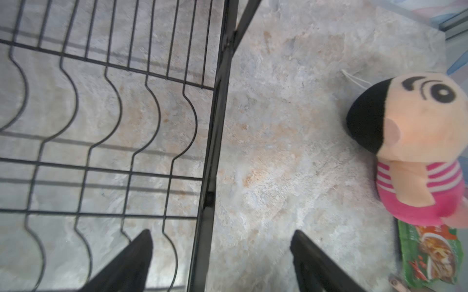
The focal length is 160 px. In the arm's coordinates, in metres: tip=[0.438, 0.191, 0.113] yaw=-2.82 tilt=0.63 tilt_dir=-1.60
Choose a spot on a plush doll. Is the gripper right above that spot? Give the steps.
Plush doll: at (407, 119)
Where the gripper would land: (204, 204)
Offset right in the image ~ 0.202 m
Offset up in the image ~ 0.087 m
Image right, in the arm's axes = (cos(yaw), sin(yaw)) = (cos(-2.82), sin(-2.82)) = (-0.949, -0.316)
Image up, in the arm's axes = (-sin(yaw), cos(yaw)) = (0.316, -0.949)
Move = offset right * image right + offset up * image up = 0.202 * (-0.949, -0.316) + 0.087 * (0.316, -0.949) = (-0.164, -0.146) m
Target = tip + move = (0.438, 0.191) + (-0.164, -0.146) = (0.274, 0.045) m
Length of the move = sqrt((-0.164)**2 + (-0.146)**2) = 0.220 m
Lined up (within 0.02 m)? 0.220 >= 0.02, so no
